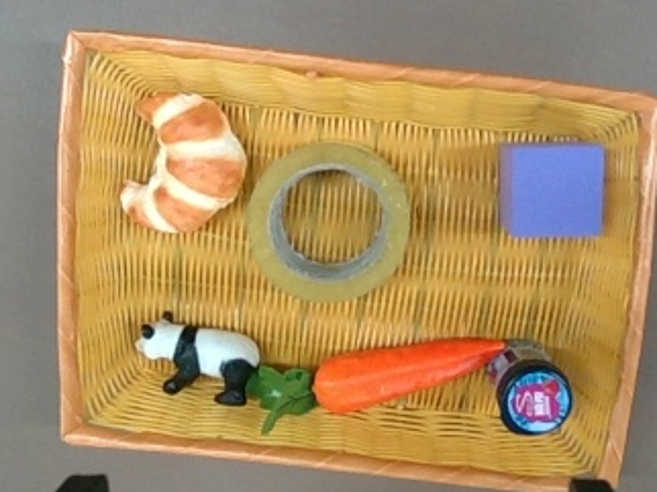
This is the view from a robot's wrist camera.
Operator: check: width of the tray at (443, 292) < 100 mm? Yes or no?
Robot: No
